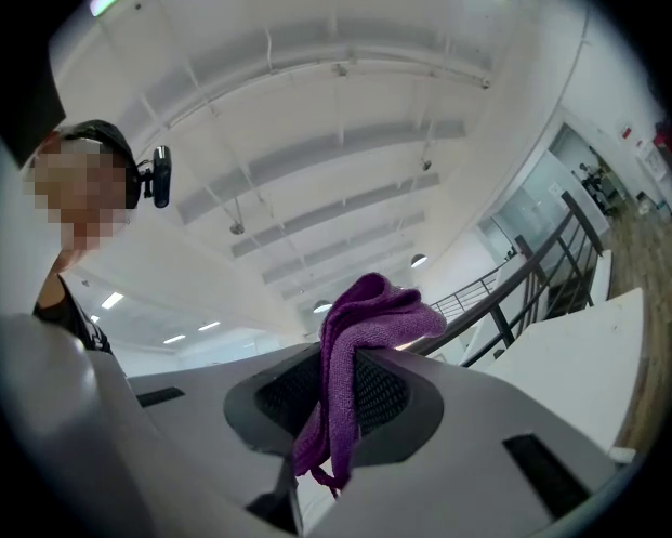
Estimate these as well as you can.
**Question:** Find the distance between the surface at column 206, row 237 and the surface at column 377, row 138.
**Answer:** 3.80 m

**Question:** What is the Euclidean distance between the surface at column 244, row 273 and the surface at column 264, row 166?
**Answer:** 2.83 m

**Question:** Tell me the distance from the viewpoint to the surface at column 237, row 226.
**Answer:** 2.04 m

